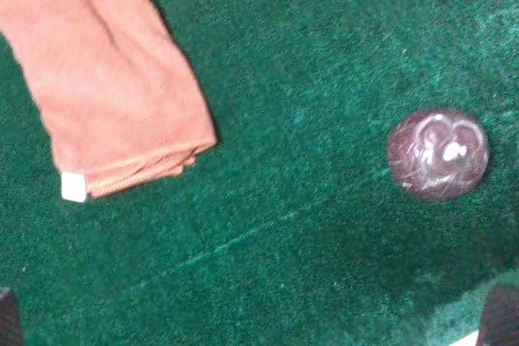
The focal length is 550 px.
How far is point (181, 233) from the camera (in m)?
0.387
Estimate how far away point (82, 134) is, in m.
0.369
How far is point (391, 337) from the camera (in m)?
0.389
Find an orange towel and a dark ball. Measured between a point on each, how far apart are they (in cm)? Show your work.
Orange towel: at (98, 86), depth ≈ 36.9 cm
Dark ball: at (436, 152), depth ≈ 35.8 cm
Difference in the image plane ≈ 22.4 cm
Depth difference = 36.9 - 35.8 = 1.1 cm
Distance = √(difference in the image plane² + depth difference²) = √(22.4² + 1.1²) = 22.4 cm
